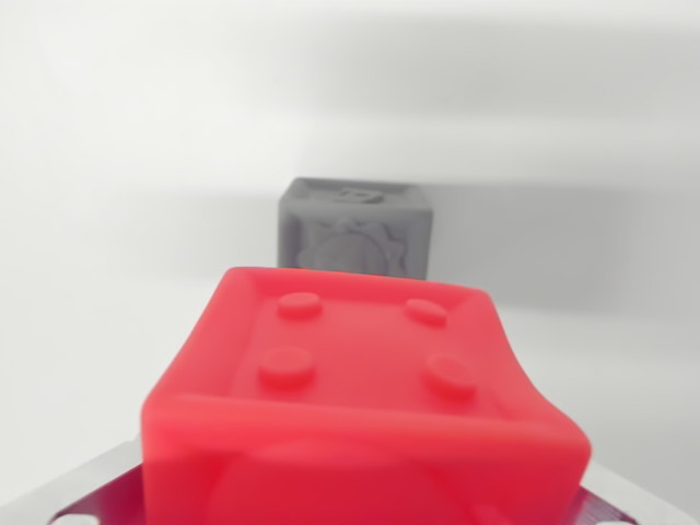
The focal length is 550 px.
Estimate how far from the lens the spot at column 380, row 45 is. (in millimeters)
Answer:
223 mm.
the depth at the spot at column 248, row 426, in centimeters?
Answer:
7 cm.
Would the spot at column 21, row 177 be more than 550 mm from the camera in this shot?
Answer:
No.
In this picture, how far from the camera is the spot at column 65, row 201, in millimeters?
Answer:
241 mm.
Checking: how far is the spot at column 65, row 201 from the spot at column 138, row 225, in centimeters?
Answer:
3 cm.
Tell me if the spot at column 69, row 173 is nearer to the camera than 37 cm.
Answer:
Yes.
